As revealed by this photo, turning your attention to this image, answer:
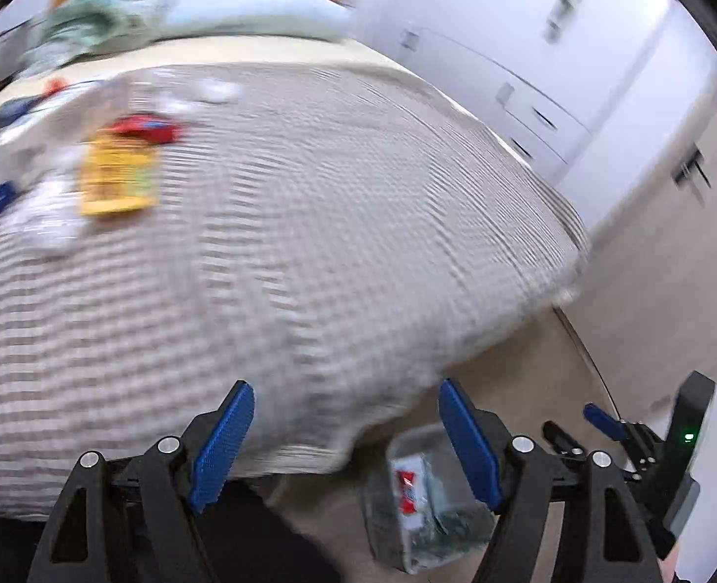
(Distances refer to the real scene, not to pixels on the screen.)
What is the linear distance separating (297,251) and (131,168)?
180 mm

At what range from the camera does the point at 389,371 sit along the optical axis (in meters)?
0.22

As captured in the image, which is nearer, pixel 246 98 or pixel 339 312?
pixel 339 312

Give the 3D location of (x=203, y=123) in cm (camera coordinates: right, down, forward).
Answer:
(-20.5, -23.2, 32.7)

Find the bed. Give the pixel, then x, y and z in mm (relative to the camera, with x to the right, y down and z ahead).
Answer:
(329, 212), at (-28, -77, 289)

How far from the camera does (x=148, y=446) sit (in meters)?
0.13

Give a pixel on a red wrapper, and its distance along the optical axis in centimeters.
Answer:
[147,128], 24.2 centimeters

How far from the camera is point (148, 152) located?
9.46 inches

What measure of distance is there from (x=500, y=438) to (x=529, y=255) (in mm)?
411

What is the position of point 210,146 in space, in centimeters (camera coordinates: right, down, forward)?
(-16.9, -17.2, 29.6)

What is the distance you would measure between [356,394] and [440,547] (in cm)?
56.4

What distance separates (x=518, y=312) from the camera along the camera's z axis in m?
0.34

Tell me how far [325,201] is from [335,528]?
0.59 metres

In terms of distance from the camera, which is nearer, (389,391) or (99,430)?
(99,430)

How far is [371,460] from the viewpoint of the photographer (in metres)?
0.51

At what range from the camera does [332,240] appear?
26.7cm

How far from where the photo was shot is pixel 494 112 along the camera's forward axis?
48.75 inches

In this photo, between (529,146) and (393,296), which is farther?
(529,146)

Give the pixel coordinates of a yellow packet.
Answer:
[120, 175]

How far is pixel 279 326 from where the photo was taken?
0.642ft
